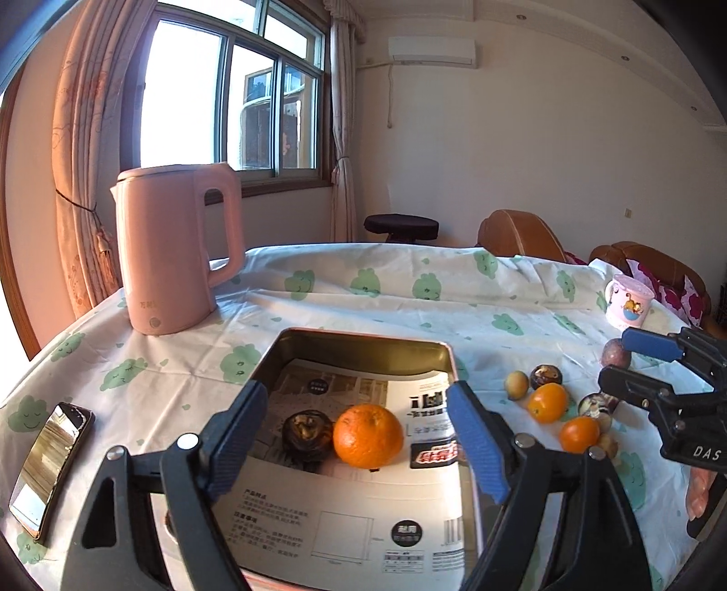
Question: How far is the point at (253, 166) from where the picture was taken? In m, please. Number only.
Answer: 1.478

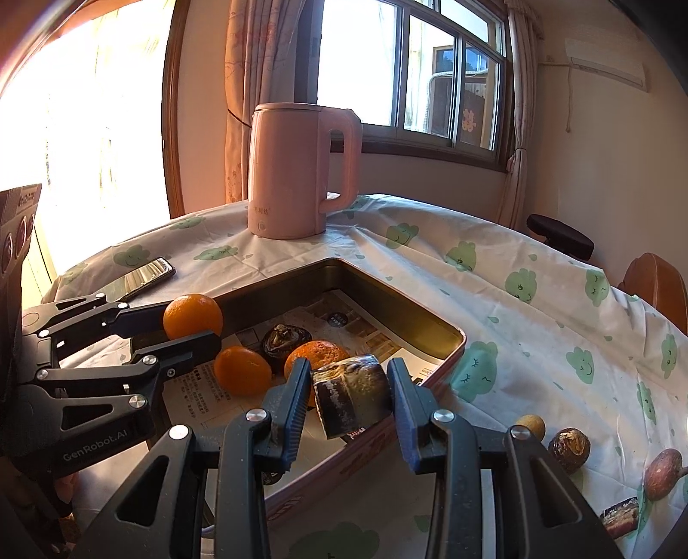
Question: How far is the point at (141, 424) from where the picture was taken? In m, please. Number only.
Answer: 0.068

